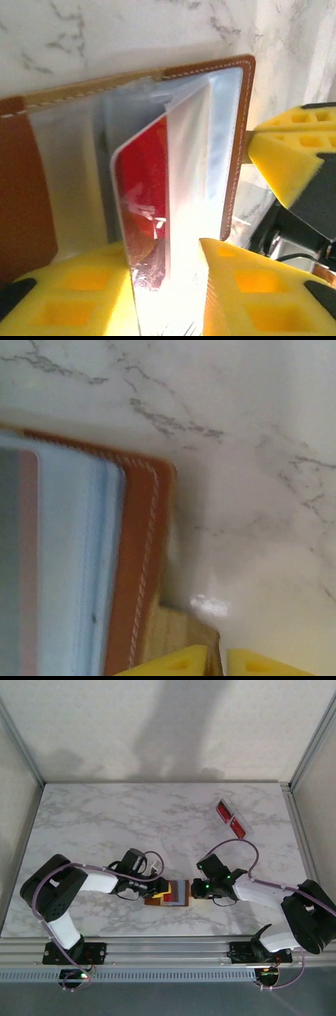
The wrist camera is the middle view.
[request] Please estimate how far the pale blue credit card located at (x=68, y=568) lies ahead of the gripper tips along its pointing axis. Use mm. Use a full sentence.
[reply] Counting only the direction the gripper points, the pale blue credit card located at (x=68, y=568) is ahead of the jaw tips by 25 mm.
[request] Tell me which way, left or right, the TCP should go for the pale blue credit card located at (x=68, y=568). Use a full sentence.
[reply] Relative to the gripper, the pale blue credit card located at (x=68, y=568) is on the left.
